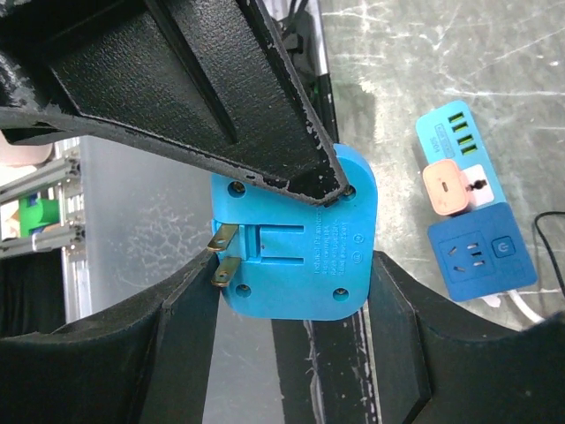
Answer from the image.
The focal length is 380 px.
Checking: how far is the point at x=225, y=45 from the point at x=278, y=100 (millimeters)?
20 millimeters
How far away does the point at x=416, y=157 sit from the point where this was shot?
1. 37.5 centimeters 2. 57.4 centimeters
1.
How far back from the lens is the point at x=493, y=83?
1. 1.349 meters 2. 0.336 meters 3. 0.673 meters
2.
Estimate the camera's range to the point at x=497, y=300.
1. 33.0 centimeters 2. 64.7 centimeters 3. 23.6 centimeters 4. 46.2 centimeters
1.
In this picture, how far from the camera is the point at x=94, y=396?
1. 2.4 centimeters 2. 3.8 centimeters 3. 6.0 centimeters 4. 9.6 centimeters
3.
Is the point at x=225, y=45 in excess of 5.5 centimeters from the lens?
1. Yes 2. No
1.
